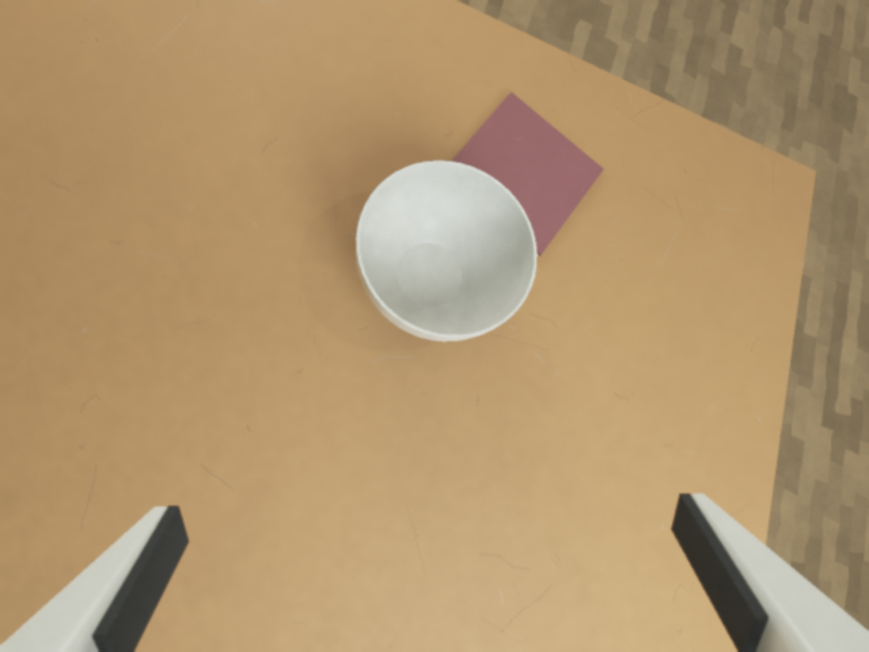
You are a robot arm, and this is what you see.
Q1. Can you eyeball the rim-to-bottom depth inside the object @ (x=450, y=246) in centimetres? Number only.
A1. 4

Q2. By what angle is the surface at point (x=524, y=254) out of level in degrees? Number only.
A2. 84

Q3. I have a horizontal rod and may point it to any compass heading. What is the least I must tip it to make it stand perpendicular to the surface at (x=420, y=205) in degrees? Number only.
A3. 37

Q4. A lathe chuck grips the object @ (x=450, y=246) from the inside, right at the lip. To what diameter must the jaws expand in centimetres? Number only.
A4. 8

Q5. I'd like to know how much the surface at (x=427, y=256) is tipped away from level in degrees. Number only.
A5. 0

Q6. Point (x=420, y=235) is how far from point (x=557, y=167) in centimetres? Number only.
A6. 10

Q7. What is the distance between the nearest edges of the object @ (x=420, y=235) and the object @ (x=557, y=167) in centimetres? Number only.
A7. 2

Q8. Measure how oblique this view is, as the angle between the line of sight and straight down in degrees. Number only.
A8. 17

